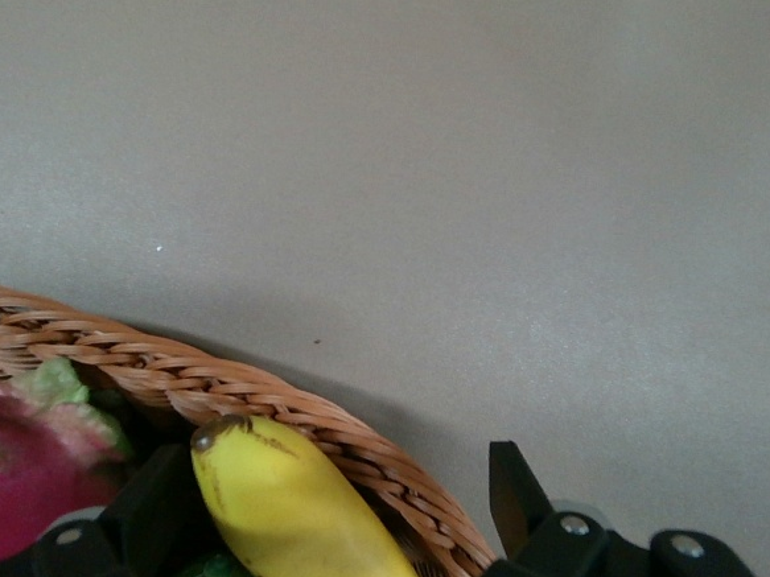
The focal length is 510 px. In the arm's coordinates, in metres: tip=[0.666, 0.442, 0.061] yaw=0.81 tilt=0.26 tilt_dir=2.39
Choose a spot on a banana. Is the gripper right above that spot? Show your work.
Banana: at (292, 518)
Going straight down, the gripper lands at: (339, 452)
Offset right in the image ≈ -0.010 m
Offset up in the image ≈ -0.010 m
Image right, in the arm's axes = (cos(yaw), sin(yaw)) = (cos(0.81), sin(0.81)) = (0.689, 0.724)
Image up, in the arm's axes = (-sin(yaw), cos(yaw)) = (-0.724, 0.689)
Move = offset right × image right + offset up × image up = -0.010 × (0.689, 0.724) + (-0.010) × (-0.724, 0.689) = (0.000, -0.014) m
Goal = tip + move = (0.666, 0.442) + (0.000, -0.014) = (0.666, 0.428) m
Distance to move = √(0.000² + (-0.014)²) = 0.014 m
Lined up (within 0.02 m)? 0.014 < 0.02, so yes
